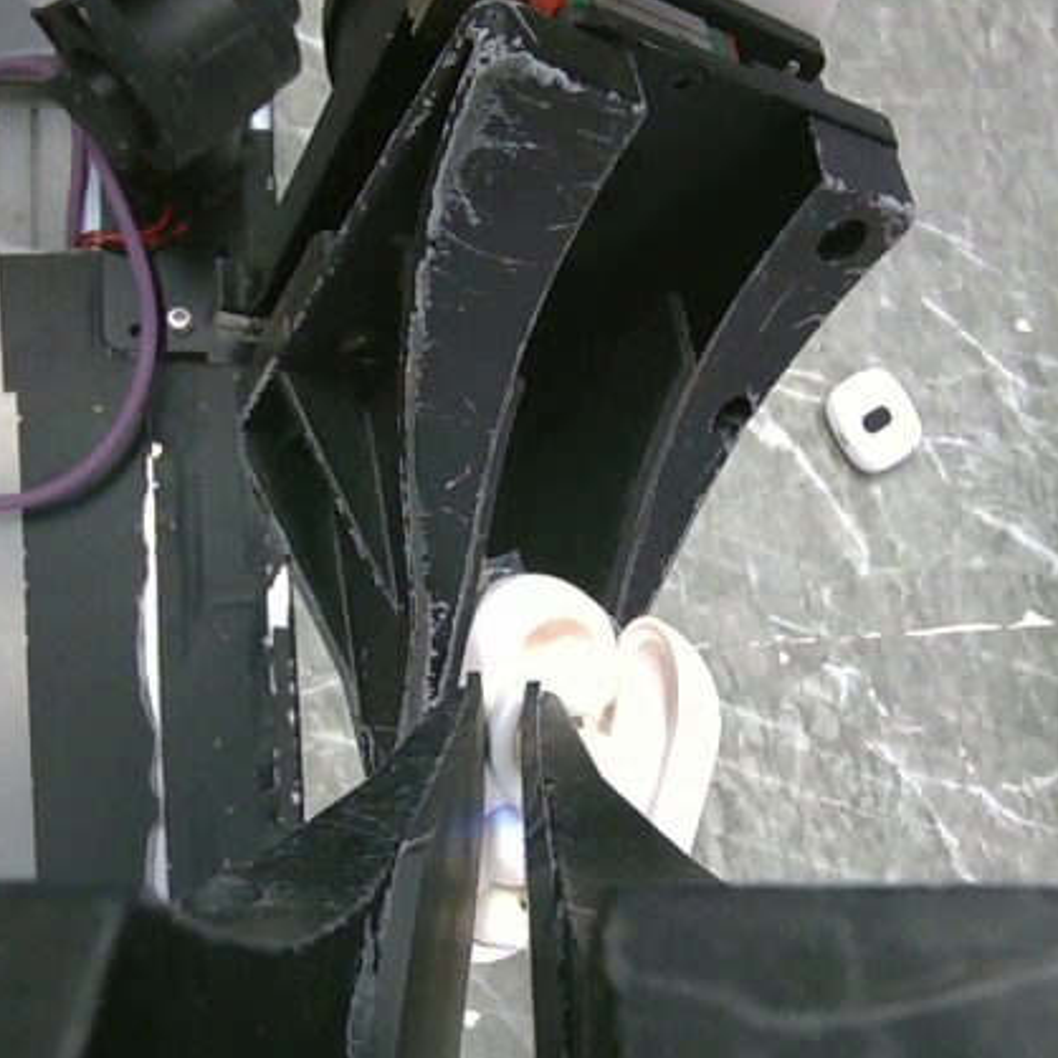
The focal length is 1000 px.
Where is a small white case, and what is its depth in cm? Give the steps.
Pixel: (874, 418)
Edge pixels: (847, 381), (901, 461)
Size in the image = √((901 − 847)² + (461 − 381)²) = 97 px
Real size ≈ 5.3 cm
Distance from the camera = focal length × real size ÷ size in the image = 1000 × 5.3 ÷ 97 = 54.6 cm
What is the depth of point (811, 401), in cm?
55.7
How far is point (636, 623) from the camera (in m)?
0.160
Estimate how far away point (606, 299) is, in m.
0.162
